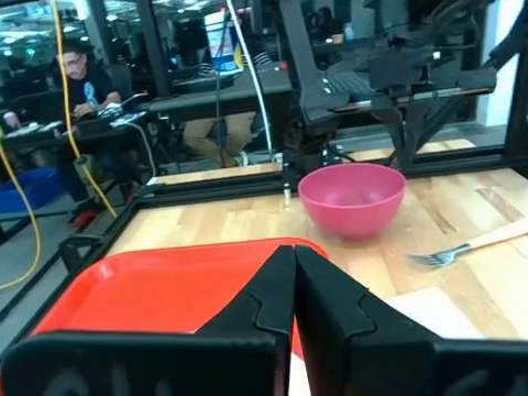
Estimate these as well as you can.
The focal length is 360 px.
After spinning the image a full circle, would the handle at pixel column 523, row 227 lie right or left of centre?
right
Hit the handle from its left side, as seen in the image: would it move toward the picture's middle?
no
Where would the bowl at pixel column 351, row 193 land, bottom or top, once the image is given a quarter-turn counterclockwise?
top
